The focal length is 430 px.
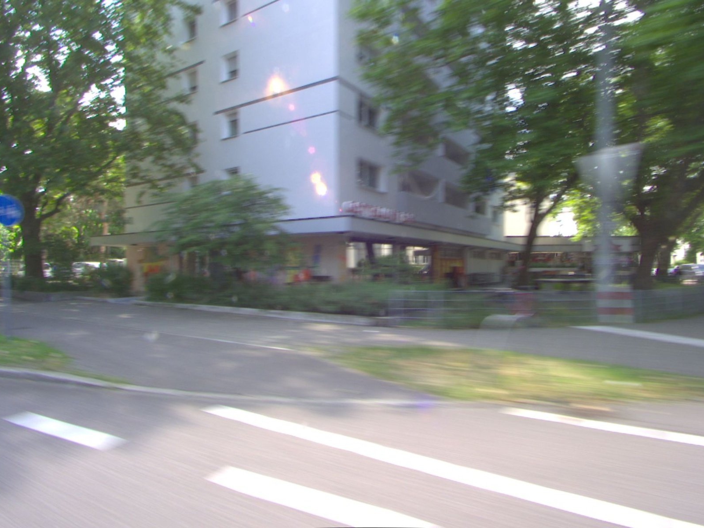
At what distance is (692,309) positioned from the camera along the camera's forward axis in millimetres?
14508

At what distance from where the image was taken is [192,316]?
41.2 feet

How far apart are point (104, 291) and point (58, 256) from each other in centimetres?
441

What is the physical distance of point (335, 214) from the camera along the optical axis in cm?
1845

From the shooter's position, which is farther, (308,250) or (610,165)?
(308,250)

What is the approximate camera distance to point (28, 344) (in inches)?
331

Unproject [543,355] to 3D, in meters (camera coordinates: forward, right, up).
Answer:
(7.09, 3.20, -1.47)

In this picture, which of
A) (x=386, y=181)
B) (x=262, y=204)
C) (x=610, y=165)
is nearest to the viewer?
(x=610, y=165)

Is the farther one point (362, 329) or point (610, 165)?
point (362, 329)

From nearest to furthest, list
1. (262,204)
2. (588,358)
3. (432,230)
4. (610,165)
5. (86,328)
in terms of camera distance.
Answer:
1. (610,165)
2. (588,358)
3. (86,328)
4. (262,204)
5. (432,230)

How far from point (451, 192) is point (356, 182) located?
42.9ft

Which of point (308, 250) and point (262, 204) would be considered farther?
point (308, 250)

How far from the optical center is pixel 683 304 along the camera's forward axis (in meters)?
14.1

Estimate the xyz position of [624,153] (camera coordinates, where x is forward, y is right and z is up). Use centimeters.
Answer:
(516, 332, 129)

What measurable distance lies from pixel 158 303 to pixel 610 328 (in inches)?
547

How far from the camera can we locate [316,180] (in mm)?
19004

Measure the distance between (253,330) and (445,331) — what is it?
4.37 metres

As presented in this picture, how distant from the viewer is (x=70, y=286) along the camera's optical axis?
1877 centimetres

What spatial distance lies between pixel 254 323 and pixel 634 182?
1455 cm

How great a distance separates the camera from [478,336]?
8.95 metres

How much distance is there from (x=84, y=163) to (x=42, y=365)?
41.9 ft

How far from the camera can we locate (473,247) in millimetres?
29151

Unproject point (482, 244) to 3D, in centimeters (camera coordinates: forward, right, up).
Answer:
(2839, 865, 126)
